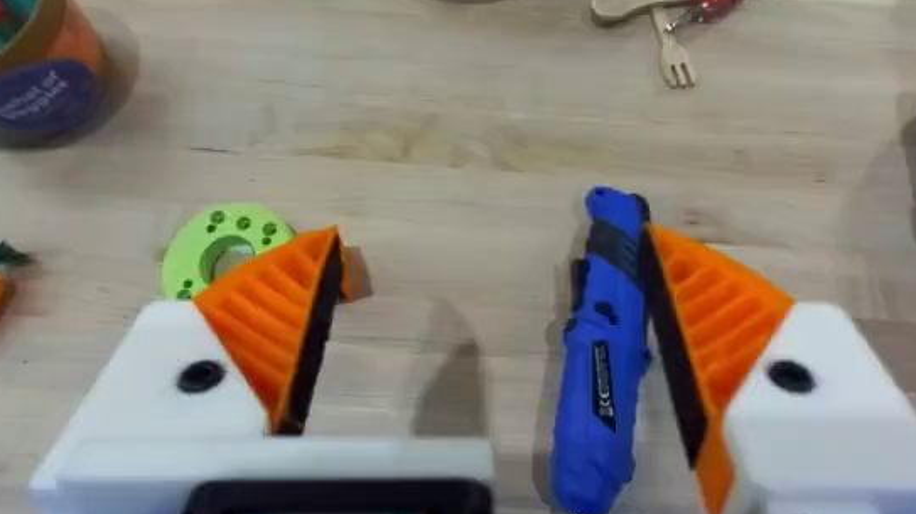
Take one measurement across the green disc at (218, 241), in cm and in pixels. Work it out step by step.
Physical size ~ 8.0 cm
Opposite edges: (162, 274), (270, 212)
Size in the image = sqrt((270 - 162)**2 + (274 - 212)**2) = 125 px
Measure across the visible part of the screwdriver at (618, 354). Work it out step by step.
Physical size ~ 5.1 cm
Opposite edges: (565, 349), (649, 358)
Size in the image = sqrt((649 - 565)**2 + (358 - 349)**2) = 84 px
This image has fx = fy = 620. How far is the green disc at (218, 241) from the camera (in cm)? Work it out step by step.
Depth = focal length * physical size / size in the image = 620 * 8.0 / 125 = 39.7 cm
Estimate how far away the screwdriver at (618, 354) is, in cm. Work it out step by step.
Depth = focal length * physical size / size in the image = 620 * 5.1 / 84 = 37.6 cm
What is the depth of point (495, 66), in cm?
49.3
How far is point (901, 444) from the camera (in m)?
0.10
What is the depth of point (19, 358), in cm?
40.6
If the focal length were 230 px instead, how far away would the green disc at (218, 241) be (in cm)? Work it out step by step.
Depth = focal length * physical size / size in the image = 230 * 8.0 / 125 = 14.7 cm
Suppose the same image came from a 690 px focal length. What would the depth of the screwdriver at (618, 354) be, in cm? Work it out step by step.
Depth = focal length * physical size / size in the image = 690 * 5.1 / 84 = 41.9 cm
